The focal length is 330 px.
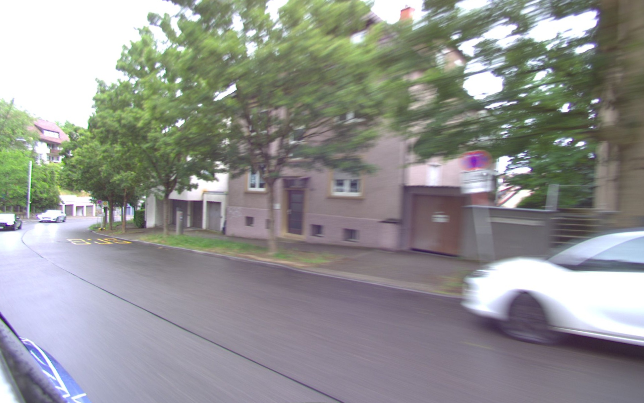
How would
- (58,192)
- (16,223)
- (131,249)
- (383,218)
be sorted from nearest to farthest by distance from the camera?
(383,218) → (131,249) → (16,223) → (58,192)

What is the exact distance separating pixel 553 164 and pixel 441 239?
1116 cm

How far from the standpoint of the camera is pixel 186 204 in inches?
1141

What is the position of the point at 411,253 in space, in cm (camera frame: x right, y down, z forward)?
(338, 183, 1200)

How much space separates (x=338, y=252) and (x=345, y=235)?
2186 mm

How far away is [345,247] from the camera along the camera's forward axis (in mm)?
13648

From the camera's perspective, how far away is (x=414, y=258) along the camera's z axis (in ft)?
35.4

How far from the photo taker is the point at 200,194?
25.7 m

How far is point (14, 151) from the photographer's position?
2273 inches

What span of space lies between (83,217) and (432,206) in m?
78.6

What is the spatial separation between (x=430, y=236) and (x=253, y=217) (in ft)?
32.1

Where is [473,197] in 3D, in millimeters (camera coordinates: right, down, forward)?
(5148, -90, 11046)

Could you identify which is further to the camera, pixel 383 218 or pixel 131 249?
pixel 131 249

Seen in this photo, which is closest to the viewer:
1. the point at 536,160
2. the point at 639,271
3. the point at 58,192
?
the point at 639,271

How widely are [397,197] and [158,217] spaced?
2528 centimetres

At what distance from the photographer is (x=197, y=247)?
46.9 ft

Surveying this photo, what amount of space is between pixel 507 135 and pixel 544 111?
1045 millimetres

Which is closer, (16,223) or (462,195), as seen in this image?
(462,195)

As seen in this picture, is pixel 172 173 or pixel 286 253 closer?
pixel 286 253

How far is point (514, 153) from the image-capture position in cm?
920

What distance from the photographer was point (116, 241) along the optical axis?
1947 cm

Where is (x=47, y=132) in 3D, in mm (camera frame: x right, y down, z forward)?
(-58503, -14434, 72759)

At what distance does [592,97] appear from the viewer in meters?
6.13
